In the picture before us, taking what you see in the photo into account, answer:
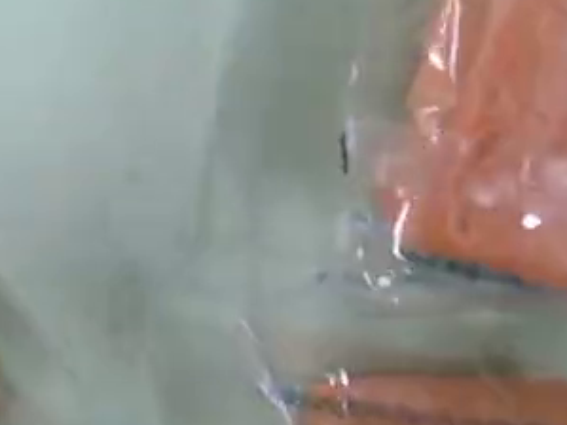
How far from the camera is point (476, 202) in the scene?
15.2 centimetres

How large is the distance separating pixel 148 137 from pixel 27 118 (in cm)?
3.3

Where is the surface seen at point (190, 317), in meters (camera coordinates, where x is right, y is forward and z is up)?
(-0.026, 0.205, -0.029)

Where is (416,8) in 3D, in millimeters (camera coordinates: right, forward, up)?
(32, 190, 51)

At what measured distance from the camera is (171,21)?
187mm

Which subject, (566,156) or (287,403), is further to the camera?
(287,403)

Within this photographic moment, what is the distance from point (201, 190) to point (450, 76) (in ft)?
0.25

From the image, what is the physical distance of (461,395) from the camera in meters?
0.19

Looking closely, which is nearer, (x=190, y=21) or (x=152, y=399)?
(x=190, y=21)

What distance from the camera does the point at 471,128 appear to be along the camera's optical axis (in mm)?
149

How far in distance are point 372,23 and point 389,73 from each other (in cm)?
1.3

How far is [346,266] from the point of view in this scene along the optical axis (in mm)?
204

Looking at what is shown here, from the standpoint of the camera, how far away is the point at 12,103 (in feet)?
0.62

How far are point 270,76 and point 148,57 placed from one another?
0.03 m

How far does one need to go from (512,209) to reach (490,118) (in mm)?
19

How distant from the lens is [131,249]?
20.0cm

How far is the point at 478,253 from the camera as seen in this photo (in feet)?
0.51

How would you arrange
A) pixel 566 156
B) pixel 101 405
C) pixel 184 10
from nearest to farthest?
pixel 566 156, pixel 184 10, pixel 101 405

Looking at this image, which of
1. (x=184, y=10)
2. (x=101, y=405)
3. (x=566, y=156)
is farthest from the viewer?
(x=101, y=405)

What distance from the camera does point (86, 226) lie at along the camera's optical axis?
0.648 ft

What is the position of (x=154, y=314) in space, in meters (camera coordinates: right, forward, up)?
(-0.036, 0.204, -0.028)
